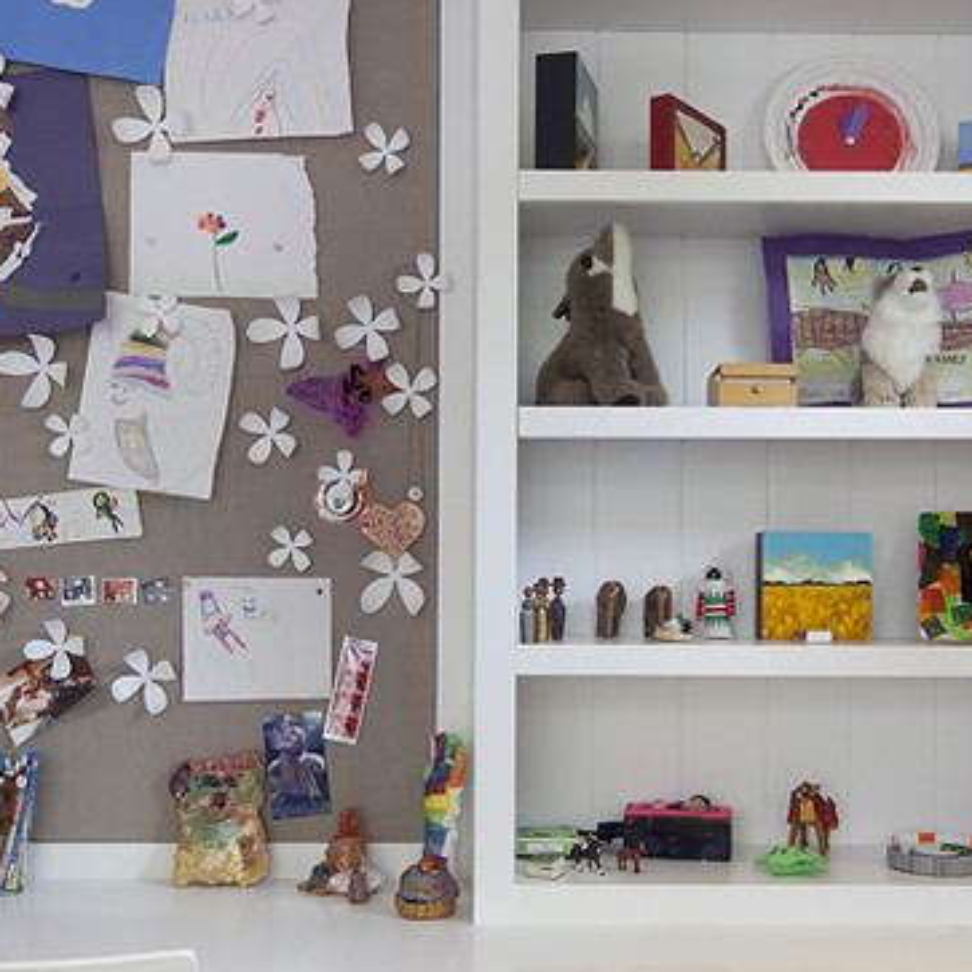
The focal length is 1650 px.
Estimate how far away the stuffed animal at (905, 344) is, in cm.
232.0
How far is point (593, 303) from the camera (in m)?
2.283
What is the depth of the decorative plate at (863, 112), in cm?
238.7
